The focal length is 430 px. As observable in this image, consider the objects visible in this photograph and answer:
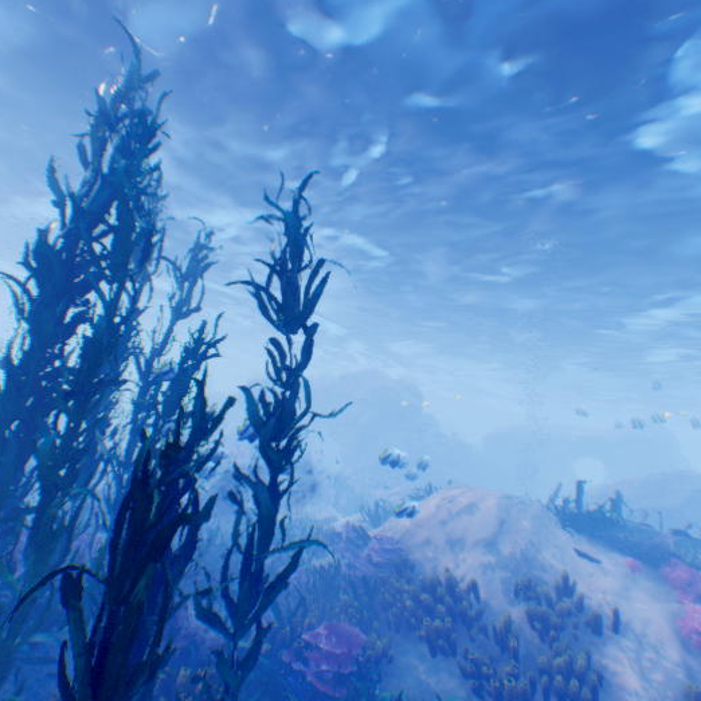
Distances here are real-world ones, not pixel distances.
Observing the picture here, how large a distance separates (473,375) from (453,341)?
12.3 m

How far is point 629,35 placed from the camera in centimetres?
819

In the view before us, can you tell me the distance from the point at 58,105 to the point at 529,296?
20.5 meters

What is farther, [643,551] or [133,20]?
[643,551]

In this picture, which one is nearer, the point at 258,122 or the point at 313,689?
the point at 313,689

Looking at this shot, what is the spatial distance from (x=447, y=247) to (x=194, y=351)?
14026mm

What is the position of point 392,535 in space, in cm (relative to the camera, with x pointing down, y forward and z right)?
(496, 1180, 114)

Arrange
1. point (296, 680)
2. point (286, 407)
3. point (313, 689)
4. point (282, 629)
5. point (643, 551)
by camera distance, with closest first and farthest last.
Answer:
point (286, 407)
point (313, 689)
point (296, 680)
point (282, 629)
point (643, 551)

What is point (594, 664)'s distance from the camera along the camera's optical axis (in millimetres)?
7941

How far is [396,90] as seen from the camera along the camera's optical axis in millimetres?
10387

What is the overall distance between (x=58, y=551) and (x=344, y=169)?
1230 cm

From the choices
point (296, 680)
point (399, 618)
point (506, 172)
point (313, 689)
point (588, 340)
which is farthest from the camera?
point (588, 340)

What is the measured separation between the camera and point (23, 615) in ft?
14.0

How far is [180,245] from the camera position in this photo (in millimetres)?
22631

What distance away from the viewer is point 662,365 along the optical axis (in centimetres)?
2907

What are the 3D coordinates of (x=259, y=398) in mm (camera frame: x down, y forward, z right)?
(608, 5593, -1177)

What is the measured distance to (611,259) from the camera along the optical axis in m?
16.6

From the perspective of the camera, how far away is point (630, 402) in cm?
4272

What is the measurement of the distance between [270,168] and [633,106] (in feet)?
34.1

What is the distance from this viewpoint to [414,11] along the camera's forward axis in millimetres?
8396

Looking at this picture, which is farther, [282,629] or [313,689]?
[282,629]

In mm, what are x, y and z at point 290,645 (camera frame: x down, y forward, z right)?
(5490, 8225, -1119)

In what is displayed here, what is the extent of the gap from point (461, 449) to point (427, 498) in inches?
770
